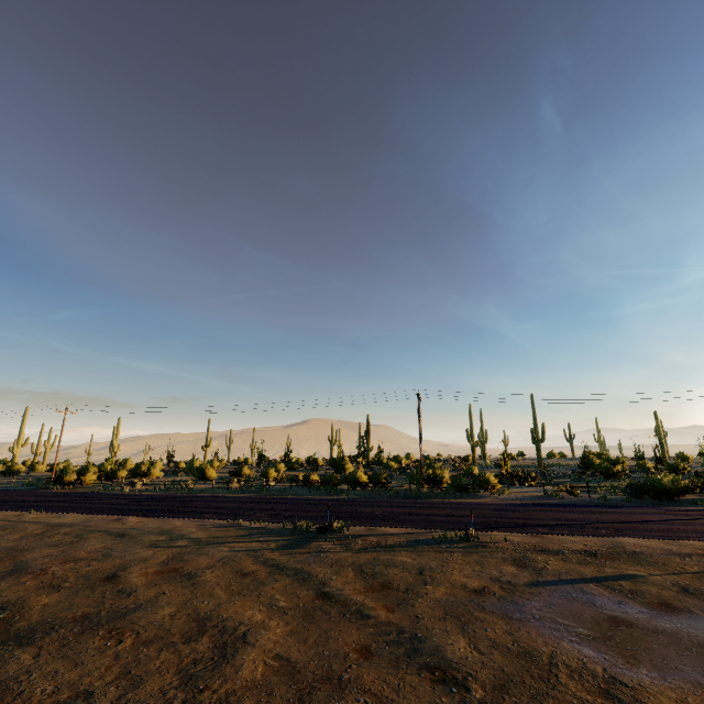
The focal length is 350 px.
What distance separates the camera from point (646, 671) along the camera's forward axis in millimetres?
6387

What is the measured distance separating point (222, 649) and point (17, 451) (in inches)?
2835

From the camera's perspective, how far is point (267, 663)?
6.79 metres

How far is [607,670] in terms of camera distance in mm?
6406

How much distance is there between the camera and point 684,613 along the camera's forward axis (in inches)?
335

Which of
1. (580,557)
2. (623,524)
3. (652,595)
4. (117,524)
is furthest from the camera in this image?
(117,524)

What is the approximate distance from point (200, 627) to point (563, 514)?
1884cm

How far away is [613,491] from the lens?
26.7 meters

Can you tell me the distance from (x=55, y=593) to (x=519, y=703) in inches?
481

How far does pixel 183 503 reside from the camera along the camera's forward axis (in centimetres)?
2444

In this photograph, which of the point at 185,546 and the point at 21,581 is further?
the point at 185,546

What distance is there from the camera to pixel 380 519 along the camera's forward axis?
60.1 feet

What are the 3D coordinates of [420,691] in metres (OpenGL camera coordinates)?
(1.17, -5.75, -5.96)

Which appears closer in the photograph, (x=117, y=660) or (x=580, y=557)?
(x=117, y=660)

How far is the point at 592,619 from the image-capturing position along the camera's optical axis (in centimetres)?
822

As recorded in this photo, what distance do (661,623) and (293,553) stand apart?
10815mm

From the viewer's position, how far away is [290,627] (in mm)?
8109

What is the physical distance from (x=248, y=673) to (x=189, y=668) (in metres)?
1.17

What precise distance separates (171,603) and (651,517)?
72.6ft

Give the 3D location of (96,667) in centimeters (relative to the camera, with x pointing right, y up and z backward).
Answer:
(-492, -607, -678)

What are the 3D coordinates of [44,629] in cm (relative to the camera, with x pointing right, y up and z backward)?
(-714, -645, -818)

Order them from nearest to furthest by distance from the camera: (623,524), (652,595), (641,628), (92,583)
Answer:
(641,628)
(652,595)
(92,583)
(623,524)

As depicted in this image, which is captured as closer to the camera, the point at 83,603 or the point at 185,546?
the point at 83,603
